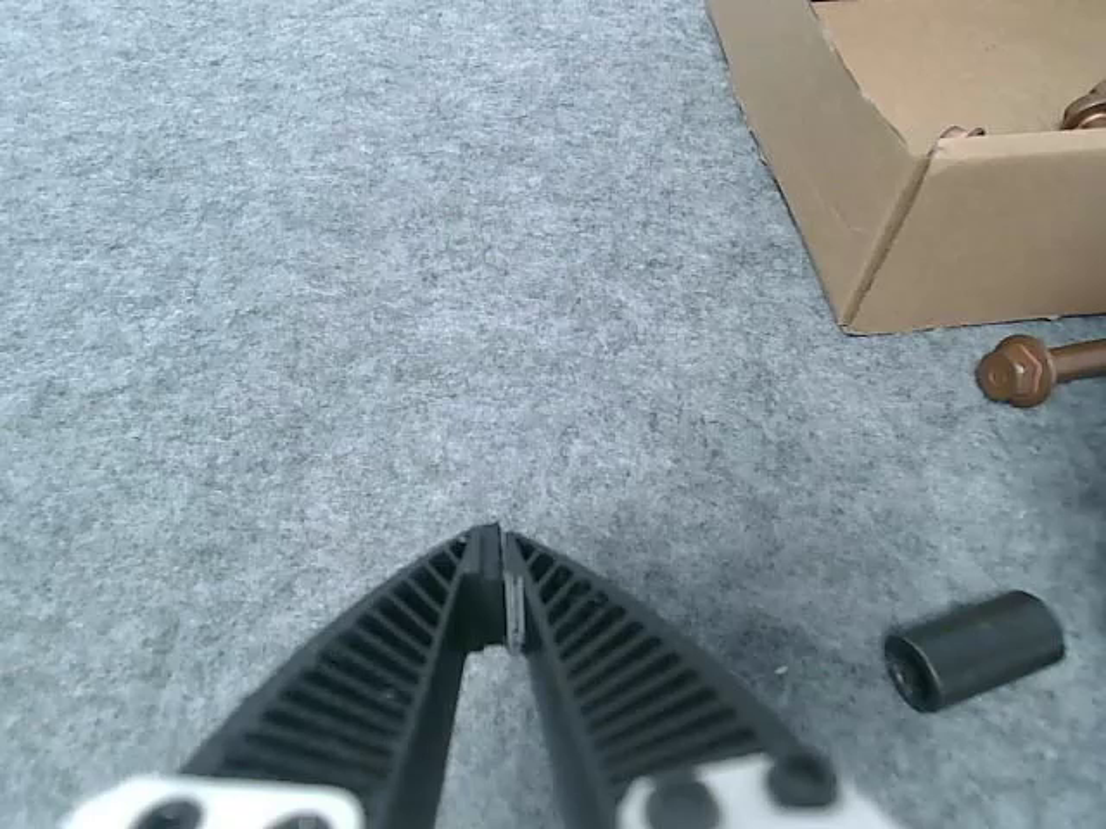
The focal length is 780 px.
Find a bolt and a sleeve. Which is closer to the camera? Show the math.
Bolt: pixel (1037, 367), depth ≈ 21.5 cm
Sleeve: pixel (977, 648), depth ≈ 17.2 cm
Comparison: 17.2 < 21.5
Closer to the camera: sleeve
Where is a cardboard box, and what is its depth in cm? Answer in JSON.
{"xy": [899, 173], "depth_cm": 19.8}
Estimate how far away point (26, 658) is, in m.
0.185
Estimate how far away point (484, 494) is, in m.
0.209
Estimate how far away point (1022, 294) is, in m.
0.233
